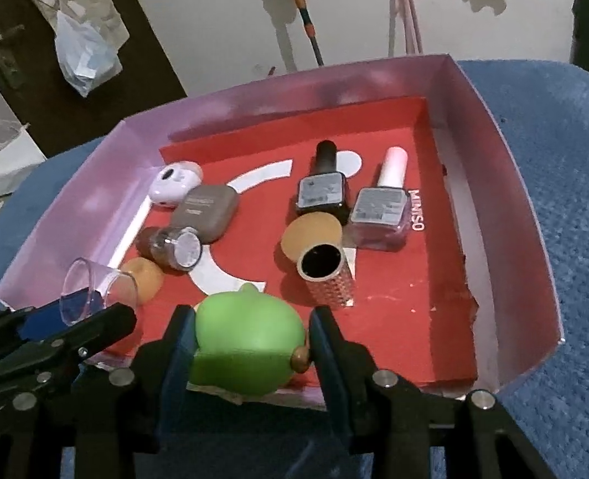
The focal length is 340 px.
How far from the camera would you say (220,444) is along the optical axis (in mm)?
150

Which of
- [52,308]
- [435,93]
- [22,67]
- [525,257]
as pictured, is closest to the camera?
[525,257]

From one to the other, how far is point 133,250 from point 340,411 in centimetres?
24.6

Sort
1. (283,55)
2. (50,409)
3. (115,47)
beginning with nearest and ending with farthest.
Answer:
(50,409), (115,47), (283,55)

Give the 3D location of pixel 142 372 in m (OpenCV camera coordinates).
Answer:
(-0.038, 0.034, 0.075)

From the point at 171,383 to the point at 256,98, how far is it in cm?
24.8

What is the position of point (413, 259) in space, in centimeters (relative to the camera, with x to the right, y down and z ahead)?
(6.9, 1.2, 18.9)

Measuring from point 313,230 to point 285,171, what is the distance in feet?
0.293

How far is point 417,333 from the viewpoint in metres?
0.160

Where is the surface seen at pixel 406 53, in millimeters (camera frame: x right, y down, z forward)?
(466, -723, 1150)

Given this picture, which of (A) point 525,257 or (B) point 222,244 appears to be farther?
(B) point 222,244

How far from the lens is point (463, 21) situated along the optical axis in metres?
0.980

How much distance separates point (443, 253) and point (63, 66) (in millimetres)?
1117

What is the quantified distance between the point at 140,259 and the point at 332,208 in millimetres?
139

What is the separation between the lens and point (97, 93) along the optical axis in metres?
0.954

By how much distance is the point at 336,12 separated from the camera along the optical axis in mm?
1077

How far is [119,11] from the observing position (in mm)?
999

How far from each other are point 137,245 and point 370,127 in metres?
0.211

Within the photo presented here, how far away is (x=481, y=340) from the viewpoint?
0.145 m

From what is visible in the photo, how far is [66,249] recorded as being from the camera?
0.798ft

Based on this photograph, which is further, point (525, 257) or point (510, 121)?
point (510, 121)

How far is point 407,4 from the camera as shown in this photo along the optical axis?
37.84 inches

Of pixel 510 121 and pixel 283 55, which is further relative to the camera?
pixel 283 55
